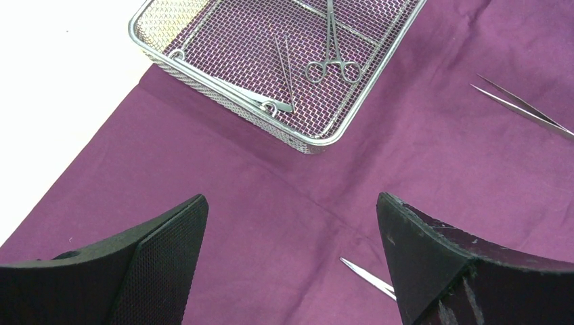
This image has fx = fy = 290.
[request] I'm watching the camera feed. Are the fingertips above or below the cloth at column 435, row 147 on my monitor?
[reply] below
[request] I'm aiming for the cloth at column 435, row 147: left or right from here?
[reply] right
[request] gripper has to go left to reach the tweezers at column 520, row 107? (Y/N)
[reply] N
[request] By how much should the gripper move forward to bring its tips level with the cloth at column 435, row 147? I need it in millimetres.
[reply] roughly 149 millimetres
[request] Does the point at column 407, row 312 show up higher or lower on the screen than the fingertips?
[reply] lower
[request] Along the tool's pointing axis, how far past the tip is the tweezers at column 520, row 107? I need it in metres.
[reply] roughly 0.194 metres
